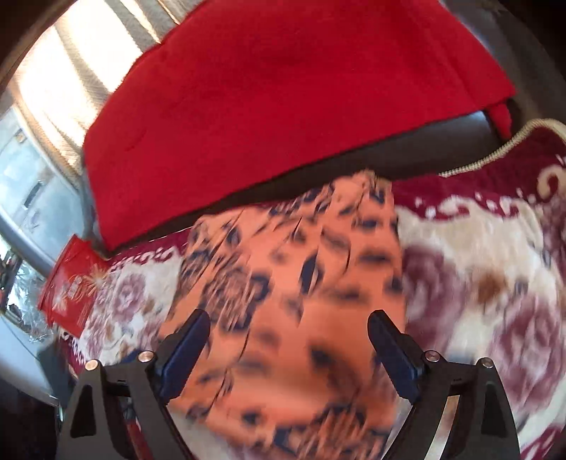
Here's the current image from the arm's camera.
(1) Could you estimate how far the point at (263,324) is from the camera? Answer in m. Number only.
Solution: 0.174
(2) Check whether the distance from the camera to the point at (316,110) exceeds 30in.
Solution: no
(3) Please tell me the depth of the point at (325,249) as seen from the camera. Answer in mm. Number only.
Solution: 189
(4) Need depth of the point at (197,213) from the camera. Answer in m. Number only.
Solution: 0.470
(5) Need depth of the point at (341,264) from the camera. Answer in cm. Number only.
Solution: 17.5
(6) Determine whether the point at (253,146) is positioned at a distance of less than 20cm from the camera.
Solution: no
